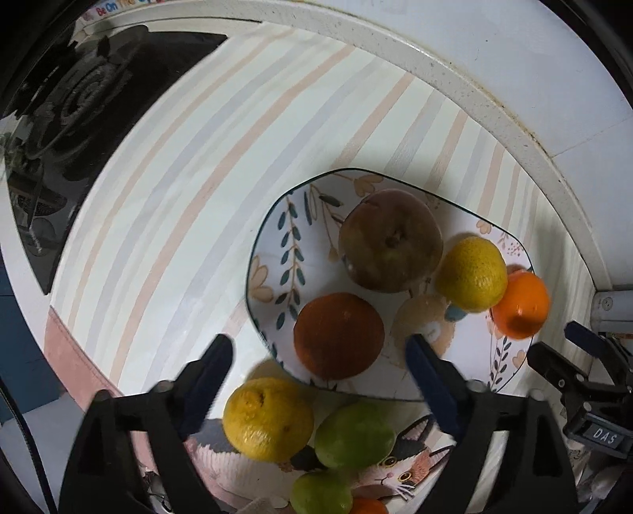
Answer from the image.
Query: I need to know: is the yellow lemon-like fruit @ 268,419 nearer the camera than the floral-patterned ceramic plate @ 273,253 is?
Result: Yes.
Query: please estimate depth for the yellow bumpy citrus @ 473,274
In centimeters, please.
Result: About 13.8 centimeters from the camera.
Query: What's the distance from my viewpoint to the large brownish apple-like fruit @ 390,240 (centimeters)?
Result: Looks like 12.3 centimeters.
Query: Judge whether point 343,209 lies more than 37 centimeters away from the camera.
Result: No.
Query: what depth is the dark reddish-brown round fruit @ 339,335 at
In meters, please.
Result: Roughly 0.121 meters from the viewpoint.
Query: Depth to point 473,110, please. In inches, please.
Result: About 7.9 inches from the camera.
